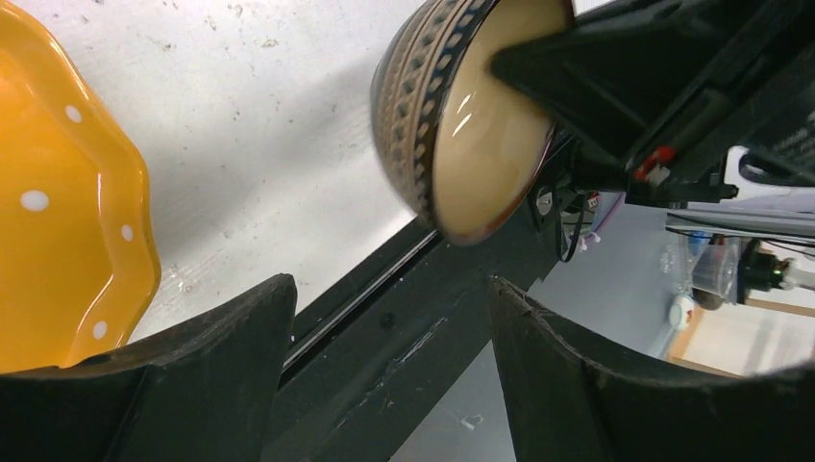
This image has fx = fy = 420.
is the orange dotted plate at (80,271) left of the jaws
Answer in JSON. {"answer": true}
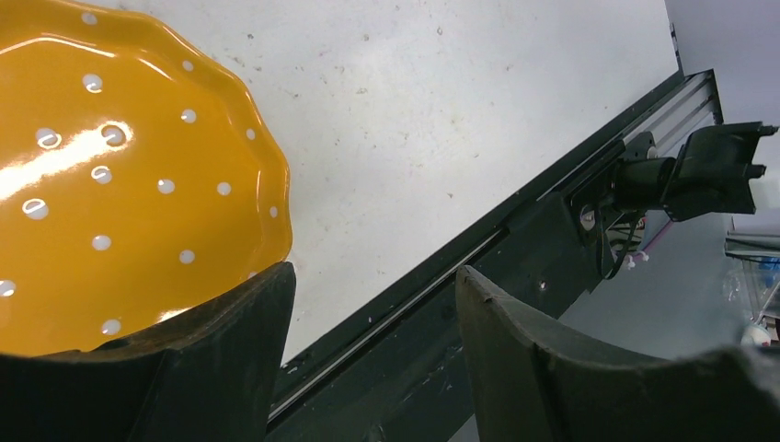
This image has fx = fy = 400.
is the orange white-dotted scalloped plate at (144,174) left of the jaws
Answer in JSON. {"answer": true}
